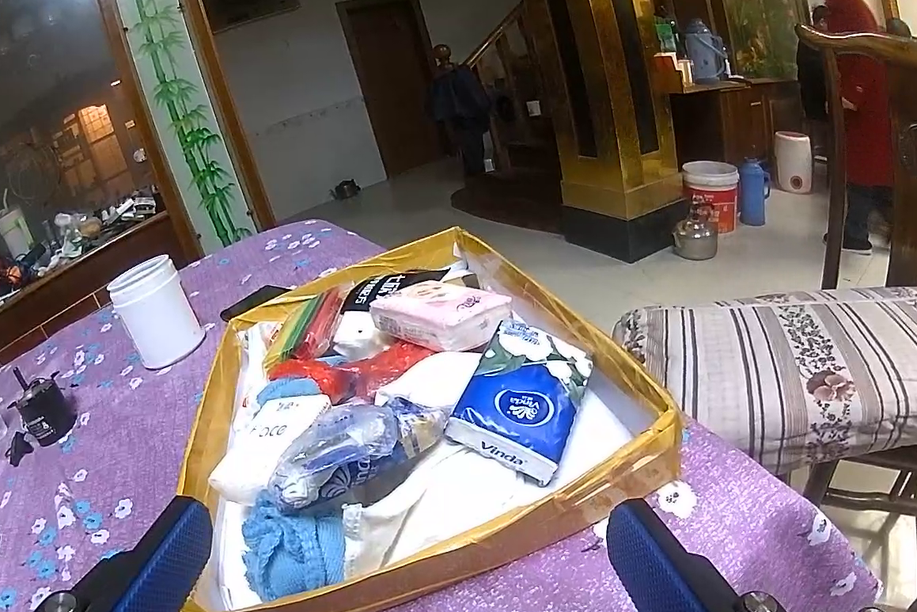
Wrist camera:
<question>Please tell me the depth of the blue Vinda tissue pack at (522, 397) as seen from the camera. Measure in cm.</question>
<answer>21.6</answer>
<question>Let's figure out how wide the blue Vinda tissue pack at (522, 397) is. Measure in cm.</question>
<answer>5.1</answer>
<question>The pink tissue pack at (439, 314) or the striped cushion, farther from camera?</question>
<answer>striped cushion</answer>
